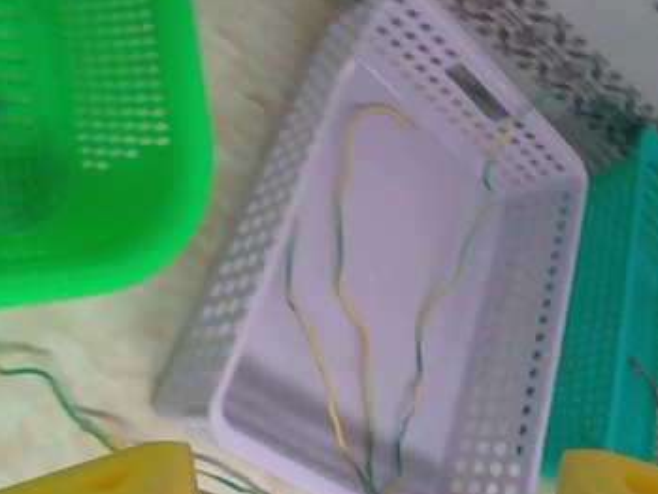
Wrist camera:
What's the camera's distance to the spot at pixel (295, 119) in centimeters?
48.7 centimetres
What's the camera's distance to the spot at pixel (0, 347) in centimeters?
37.7 centimetres
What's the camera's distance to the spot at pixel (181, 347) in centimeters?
43.1 centimetres
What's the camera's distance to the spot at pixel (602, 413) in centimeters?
54.8 centimetres
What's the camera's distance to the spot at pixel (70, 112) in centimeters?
39.9 centimetres
